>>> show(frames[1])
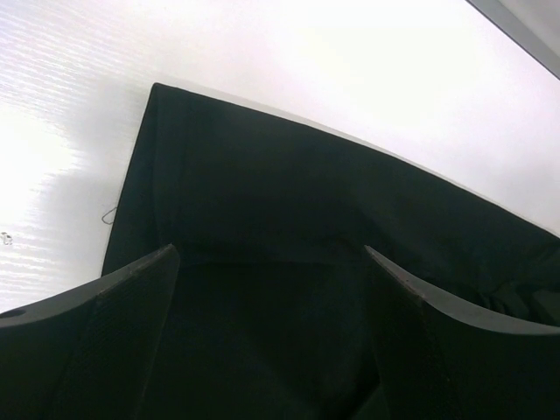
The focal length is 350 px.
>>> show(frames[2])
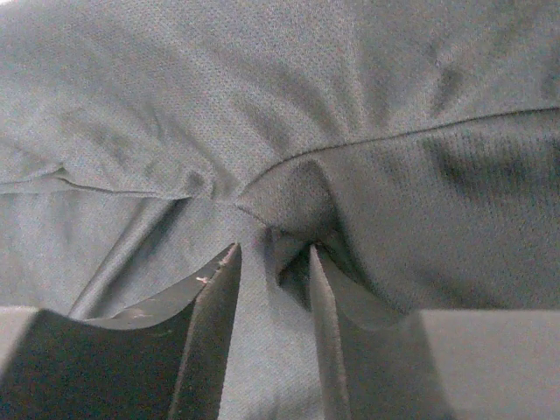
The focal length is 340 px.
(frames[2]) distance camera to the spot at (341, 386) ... 6.4 centimetres
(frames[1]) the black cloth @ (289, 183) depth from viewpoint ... 26.1 centimetres
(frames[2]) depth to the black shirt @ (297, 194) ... 13.0 centimetres
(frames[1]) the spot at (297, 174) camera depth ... 26.2 centimetres
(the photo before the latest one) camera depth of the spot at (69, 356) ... 7.5 centimetres
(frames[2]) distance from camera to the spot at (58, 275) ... 22.4 centimetres
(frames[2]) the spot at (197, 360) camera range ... 7.9 centimetres
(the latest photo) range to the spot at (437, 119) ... 10.9 centimetres
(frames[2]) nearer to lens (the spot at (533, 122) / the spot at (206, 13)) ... The spot at (533, 122)
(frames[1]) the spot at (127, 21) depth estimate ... 19.7 centimetres
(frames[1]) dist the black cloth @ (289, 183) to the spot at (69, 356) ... 20.0 centimetres
